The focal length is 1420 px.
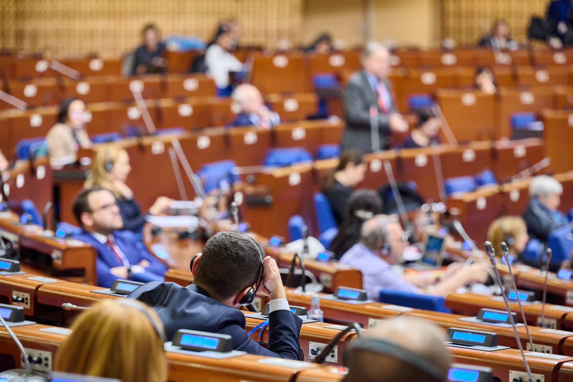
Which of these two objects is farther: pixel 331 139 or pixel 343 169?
pixel 331 139

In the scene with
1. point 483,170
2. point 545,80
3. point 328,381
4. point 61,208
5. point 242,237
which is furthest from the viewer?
point 545,80

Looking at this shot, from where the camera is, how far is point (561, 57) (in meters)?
19.7

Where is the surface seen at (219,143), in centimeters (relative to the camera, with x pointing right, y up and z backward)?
(-54, 39, -1148)

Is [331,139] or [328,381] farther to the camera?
[331,139]

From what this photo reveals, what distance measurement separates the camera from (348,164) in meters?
10.2

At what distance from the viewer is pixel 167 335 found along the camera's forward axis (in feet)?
11.3

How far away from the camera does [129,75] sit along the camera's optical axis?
16234 millimetres

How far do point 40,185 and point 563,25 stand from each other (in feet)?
46.2

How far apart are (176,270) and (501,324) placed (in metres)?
1.49

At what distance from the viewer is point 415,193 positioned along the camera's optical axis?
11016 millimetres

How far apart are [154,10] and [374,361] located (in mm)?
20283

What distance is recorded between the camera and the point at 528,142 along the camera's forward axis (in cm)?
1436

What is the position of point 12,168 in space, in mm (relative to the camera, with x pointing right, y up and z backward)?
(-1672, 136, -8672)

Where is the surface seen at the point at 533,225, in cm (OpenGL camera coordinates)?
(186, -26, -1067)

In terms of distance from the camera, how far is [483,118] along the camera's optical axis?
15.7 meters

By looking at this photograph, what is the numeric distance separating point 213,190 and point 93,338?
7.50m

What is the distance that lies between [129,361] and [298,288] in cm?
309

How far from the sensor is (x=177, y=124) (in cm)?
1331

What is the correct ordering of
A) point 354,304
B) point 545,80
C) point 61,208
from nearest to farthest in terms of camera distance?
point 354,304 → point 61,208 → point 545,80

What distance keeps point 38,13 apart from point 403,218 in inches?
468

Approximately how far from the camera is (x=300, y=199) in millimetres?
10367

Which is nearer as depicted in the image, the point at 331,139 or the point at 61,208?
the point at 61,208
